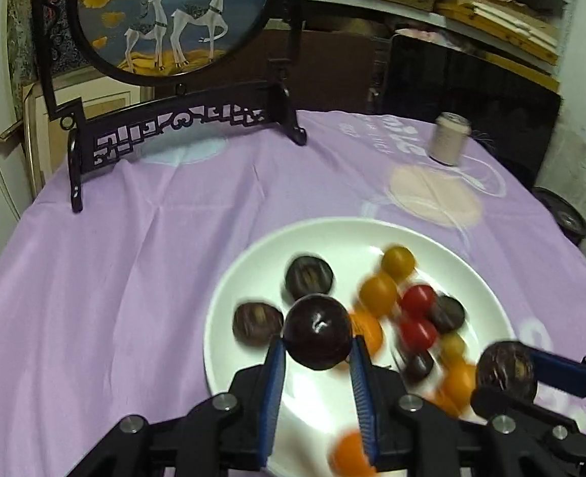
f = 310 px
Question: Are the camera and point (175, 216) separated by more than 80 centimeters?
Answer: No

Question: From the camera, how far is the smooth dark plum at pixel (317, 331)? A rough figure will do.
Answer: ~11 centimeters

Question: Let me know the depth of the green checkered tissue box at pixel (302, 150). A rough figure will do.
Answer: No green checkered tissue box in view

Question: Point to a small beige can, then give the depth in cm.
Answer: (449, 144), 49 centimeters

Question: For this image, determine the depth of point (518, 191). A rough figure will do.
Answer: ~47 centimeters

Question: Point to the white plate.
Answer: (244, 276)

